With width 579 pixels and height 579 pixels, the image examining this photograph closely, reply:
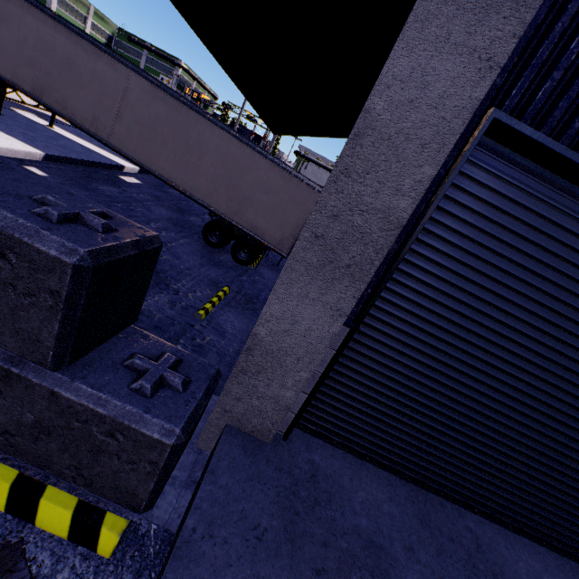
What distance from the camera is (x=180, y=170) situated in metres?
10.4

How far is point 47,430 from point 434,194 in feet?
11.6

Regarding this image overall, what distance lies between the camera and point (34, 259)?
177cm

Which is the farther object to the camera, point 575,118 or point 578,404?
point 578,404

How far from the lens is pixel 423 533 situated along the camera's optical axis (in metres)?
2.95

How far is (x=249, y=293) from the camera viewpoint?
9445mm

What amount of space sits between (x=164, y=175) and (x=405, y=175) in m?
10.5

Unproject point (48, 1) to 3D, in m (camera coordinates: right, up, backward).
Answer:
(-43.05, 51.45, -51.69)

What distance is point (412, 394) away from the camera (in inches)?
123

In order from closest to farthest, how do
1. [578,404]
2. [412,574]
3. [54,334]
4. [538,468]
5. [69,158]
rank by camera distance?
[54,334] < [412,574] < [578,404] < [538,468] < [69,158]

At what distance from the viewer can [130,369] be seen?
2.44 meters

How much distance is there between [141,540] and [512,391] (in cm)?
362

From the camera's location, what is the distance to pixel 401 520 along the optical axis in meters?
2.96

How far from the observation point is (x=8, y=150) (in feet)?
26.5

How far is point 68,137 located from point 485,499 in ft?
57.5

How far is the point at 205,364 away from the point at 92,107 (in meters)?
11.7

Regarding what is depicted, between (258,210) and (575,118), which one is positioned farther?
(258,210)

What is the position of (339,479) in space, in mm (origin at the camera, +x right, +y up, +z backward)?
(531, -2005, -3062)

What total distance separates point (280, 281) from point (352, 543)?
93.1 inches

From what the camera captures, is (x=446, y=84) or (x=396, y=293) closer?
(x=446, y=84)

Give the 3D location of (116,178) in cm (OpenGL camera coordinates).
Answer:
(-738, 472, -1234)

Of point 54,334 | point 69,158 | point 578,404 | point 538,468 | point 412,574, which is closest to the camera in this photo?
point 54,334

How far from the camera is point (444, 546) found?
2.92 m
